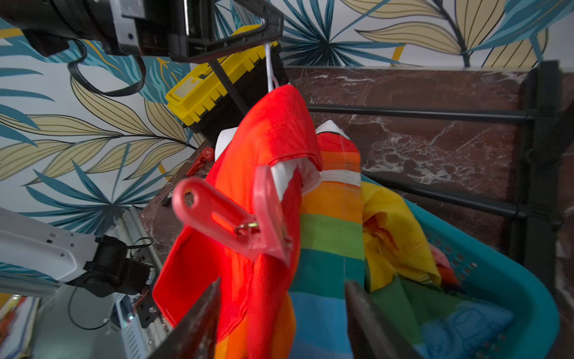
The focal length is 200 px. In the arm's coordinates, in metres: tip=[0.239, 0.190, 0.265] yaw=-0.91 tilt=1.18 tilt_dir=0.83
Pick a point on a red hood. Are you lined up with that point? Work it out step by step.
Red hood: at (273, 130)
Where the gripper would land if it went straight down: (351, 334)
Error right in the picture ≈ 0.008 m, after correcting for the viewing angle (in raw pixels, the point is left of the landing spot)
Error up in the picture ≈ 0.065 m
Picture right, in the arm's axes = (cos(yaw), sin(yaw)) = (cos(-0.91), sin(-0.91)) = (0.614, -0.790)
Picture up, in the arm's axes = (-sin(yaw), cos(yaw)) = (0.790, 0.614)
Move = error right · picture right + error up · picture up = 0.008 · (0.614, -0.790) + 0.065 · (0.790, 0.614) = (0.056, 0.034) m
Target = tip + move = (0.239, 0.190) + (0.056, 0.034) = (0.295, 0.224) m
Length of the move = √(0.056² + 0.034²) = 0.066 m
Lined up (within 0.02 m)? 0.066 ≥ 0.02, so no
